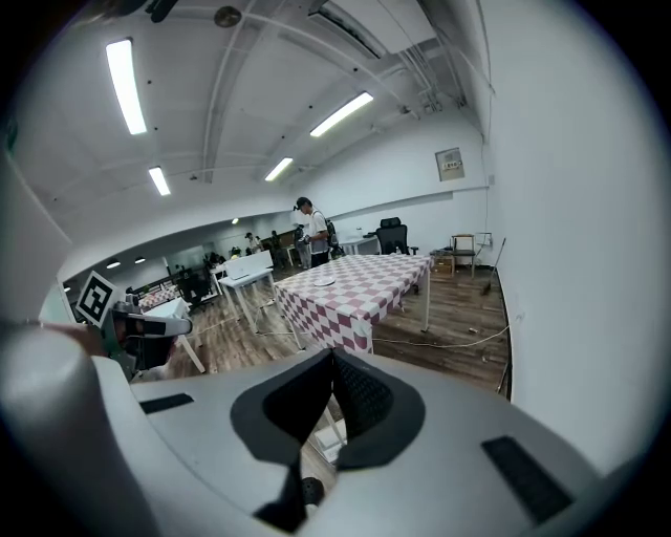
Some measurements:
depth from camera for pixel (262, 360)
That's 57.0 in.
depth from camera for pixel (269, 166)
That's 143.6 in.
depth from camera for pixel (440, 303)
That's 69.1 in.
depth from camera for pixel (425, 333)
That's 54.2 in.
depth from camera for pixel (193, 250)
That's 160.3 in.
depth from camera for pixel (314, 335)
That's 40.9 in.
